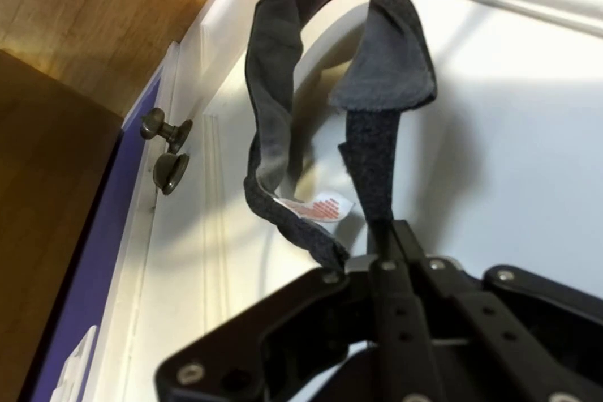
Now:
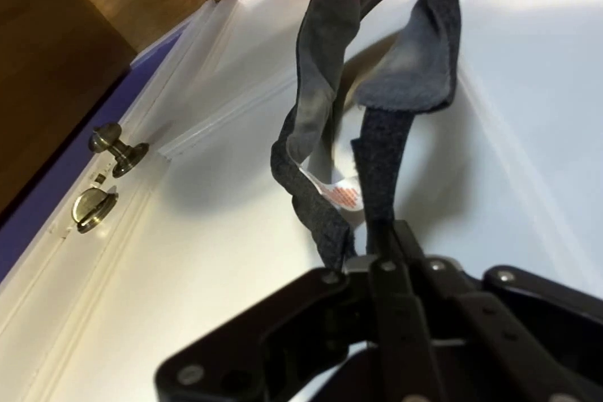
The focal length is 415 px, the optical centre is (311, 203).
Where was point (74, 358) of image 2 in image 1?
[227, 232]
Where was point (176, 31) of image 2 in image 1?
[155, 77]
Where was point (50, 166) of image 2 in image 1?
[91, 221]
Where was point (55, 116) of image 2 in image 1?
[78, 181]
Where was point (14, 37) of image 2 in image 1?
[19, 126]
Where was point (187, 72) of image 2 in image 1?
[188, 79]
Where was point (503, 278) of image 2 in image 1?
on the gripper
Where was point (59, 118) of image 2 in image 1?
[82, 181]
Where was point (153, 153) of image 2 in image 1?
[199, 119]
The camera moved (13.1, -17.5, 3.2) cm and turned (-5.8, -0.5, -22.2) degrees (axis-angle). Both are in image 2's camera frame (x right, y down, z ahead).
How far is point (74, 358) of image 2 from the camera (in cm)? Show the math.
Same point in image 1: (227, 232)
Lens distortion: small
Corrected for the turn = (227, 232) rotated by (5.8, 0.5, 22.2) degrees = (234, 158)
Disparity in y = 158 − 358 = -200 px
Pixels from centre = 158 − 203 = -45 px
Depth = (focal length × move down − pixels from centre × move ahead) / disparity = (415 × (-17.5) − (-45) × 3.2) / (-200) = (-7262.5 − (-144)) / (-200) = -7118.5 / (-200) = 35.6 cm
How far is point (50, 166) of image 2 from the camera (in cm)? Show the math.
Same point in image 1: (91, 221)
Lens distortion: small
Corrected for the turn = (91, 221) rotated by (5.8, 0.5, 22.2) degrees = (111, 96)
Disparity in y = 96 − 166 = -70 px
Pixels from centre = 96 − 203 = -107 px
Depth = (focal length × move down − pixels from centre × move ahead) / disparity = (415 × (-17.5) − (-107) × 3.2) / (-70) = (-7262.5 − (-342.4)) / (-70) = -6920.1 / (-70) = 98.9 cm
